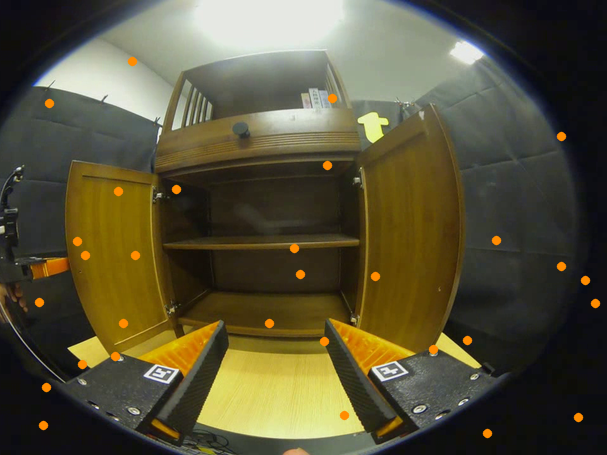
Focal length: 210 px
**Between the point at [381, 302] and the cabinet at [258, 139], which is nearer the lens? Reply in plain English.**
Of the cabinet at [258, 139] and the point at [381, 302], the shallower in depth is the point at [381, 302].

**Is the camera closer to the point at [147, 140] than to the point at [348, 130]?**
no

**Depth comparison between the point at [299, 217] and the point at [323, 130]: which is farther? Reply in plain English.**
Of the pair the point at [299, 217] and the point at [323, 130], the one farther out is the point at [299, 217].

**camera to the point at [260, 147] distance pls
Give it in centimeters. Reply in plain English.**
Judging by eye, the point at [260, 147] is 44.8 centimeters from the camera.

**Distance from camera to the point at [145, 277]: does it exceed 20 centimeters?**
yes

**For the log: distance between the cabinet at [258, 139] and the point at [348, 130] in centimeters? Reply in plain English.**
Straight-line distance, the cabinet at [258, 139] to the point at [348, 130]: 22.6 centimeters.

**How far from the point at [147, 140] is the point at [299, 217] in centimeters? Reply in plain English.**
The distance from the point at [299, 217] to the point at [147, 140] is 145.3 centimeters.

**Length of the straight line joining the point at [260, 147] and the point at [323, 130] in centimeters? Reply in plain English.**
Measured point to point, the point at [260, 147] and the point at [323, 130] are 16.1 centimeters apart.

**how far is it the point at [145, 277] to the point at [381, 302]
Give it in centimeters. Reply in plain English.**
From the point at [145, 277] to the point at [381, 302] it is 56.4 centimeters.

